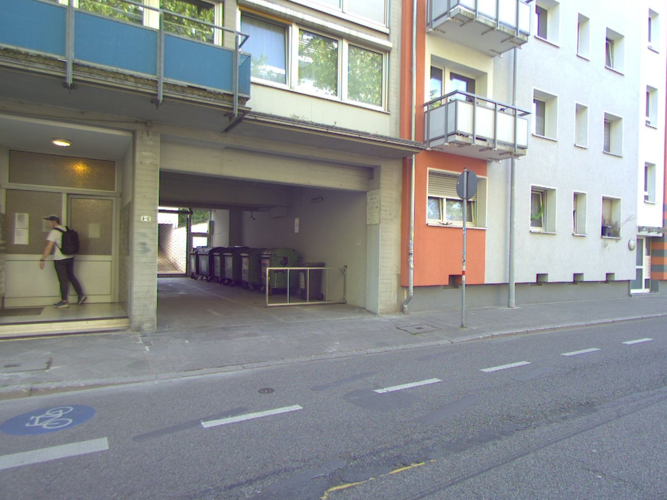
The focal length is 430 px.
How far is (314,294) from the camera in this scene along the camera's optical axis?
40.5 ft

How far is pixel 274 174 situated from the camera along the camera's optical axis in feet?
30.5

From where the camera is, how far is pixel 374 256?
10.2 metres

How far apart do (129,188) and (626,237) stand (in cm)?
1614

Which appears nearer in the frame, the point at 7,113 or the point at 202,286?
the point at 7,113

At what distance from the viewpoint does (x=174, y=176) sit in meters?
12.7

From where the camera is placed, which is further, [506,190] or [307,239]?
[307,239]

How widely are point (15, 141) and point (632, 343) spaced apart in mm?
12085

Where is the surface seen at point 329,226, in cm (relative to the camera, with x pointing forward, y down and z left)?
(1232, -65, 11)

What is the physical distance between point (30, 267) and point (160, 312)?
2.75 meters

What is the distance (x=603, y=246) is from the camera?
48.4ft

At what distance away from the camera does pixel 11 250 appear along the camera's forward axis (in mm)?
8508

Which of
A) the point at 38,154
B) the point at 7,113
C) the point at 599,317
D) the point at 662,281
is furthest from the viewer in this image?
the point at 662,281

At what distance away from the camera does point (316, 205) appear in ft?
42.5

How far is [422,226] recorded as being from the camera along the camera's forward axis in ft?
34.6

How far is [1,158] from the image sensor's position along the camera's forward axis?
8426 millimetres

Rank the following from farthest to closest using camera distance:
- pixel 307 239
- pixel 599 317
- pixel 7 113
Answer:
pixel 307 239 > pixel 599 317 > pixel 7 113

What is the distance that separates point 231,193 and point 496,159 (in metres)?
7.86

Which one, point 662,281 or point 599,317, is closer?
point 599,317

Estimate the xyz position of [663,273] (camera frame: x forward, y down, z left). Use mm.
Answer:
(16994, 872, -12995)

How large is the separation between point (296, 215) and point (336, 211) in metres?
2.57

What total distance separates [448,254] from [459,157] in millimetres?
2417

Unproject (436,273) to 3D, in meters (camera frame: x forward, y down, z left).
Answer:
(10.84, 0.56, -2.60)
